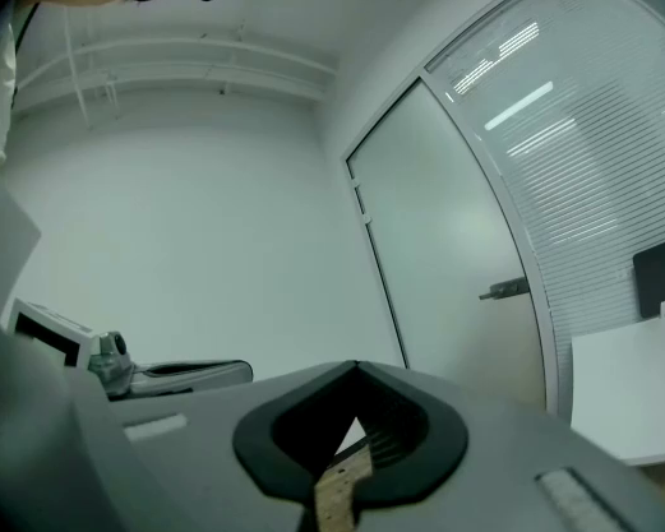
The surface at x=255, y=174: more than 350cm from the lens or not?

no

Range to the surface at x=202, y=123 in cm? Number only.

139

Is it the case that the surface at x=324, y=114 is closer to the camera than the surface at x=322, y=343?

no

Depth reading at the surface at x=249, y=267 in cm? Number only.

124

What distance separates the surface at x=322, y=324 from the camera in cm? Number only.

132

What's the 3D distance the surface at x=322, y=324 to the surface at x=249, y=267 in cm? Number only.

63

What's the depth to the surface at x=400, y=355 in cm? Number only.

123

